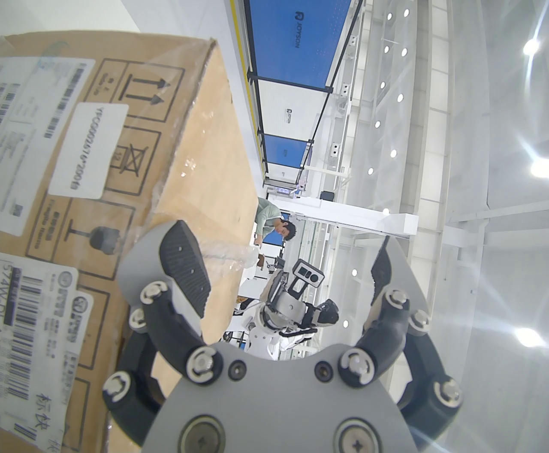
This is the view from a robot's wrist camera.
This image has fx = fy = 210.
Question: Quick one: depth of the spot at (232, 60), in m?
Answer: About 2.103 meters.

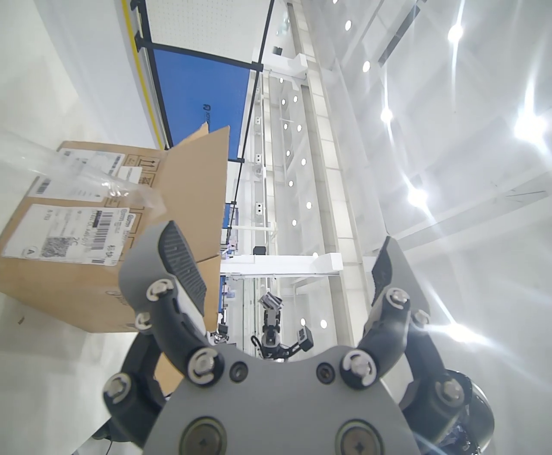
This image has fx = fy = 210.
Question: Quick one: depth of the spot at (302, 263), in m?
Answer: About 5.680 meters.

